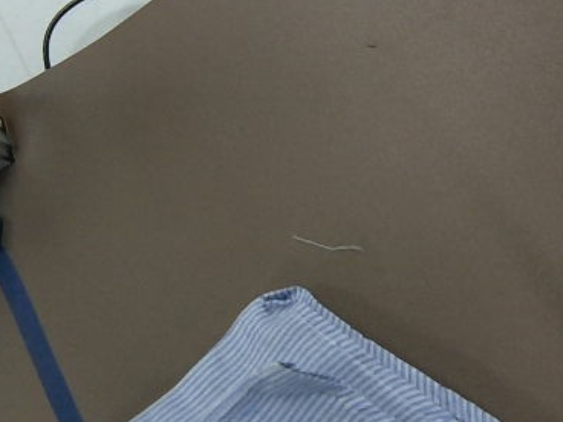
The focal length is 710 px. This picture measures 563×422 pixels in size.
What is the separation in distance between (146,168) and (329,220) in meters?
0.08

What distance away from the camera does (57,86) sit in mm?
317

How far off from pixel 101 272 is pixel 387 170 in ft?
0.41

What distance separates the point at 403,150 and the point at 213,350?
106 millimetres

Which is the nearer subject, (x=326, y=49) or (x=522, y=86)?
(x=522, y=86)

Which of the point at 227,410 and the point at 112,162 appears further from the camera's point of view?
the point at 112,162

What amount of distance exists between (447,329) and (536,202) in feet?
0.19

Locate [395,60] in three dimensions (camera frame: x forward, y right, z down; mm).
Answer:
(282, 46, -61)

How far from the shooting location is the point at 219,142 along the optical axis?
295 millimetres

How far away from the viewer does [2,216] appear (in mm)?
315

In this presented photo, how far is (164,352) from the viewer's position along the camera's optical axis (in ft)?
0.94

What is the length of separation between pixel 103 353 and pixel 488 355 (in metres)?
0.15

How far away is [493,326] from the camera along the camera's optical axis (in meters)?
0.26

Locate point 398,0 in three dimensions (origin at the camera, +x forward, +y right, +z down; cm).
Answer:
(28.5, 4.8, -8.6)

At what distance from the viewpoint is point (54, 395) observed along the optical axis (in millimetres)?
296

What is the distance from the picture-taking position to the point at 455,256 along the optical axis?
26.4 cm

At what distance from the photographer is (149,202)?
0.981 feet

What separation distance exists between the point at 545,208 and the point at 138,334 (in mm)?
165

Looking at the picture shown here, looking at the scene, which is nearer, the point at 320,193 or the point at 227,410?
the point at 227,410

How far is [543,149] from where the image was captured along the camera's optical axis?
0.859ft

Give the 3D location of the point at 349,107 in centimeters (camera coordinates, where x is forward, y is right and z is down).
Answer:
(28.4, 2.7, -4.2)

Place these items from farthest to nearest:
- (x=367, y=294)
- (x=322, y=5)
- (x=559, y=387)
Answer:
(x=322, y=5)
(x=367, y=294)
(x=559, y=387)

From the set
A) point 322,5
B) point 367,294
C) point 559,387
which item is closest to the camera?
point 559,387
